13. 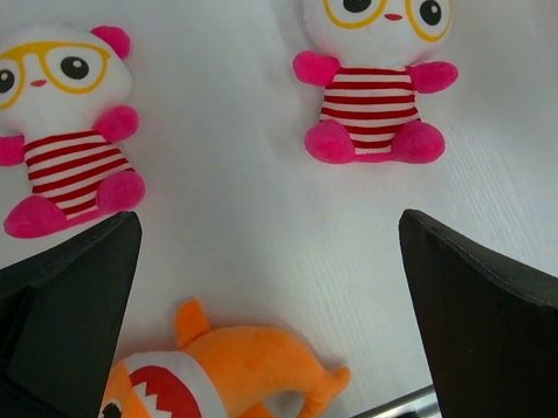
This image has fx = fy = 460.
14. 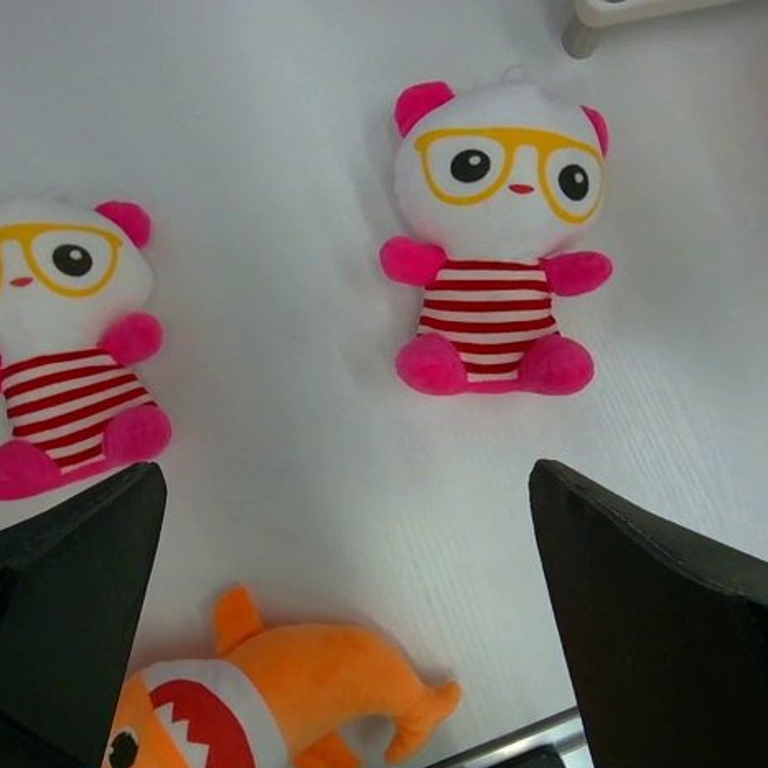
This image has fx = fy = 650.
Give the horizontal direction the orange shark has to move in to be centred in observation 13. right
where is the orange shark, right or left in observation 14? left
